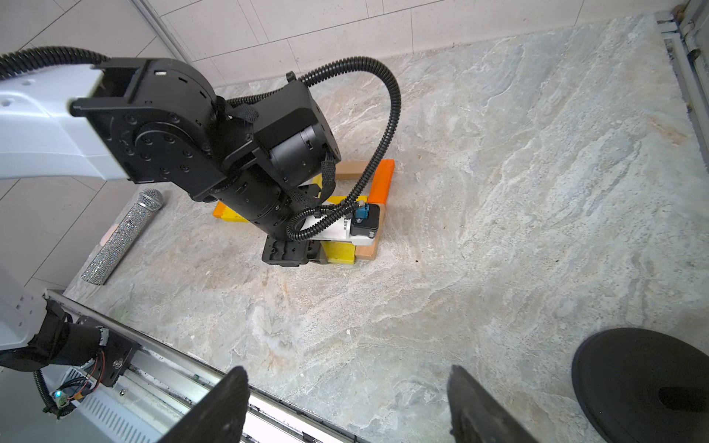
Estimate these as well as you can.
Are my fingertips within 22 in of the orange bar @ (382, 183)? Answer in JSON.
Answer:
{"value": true}
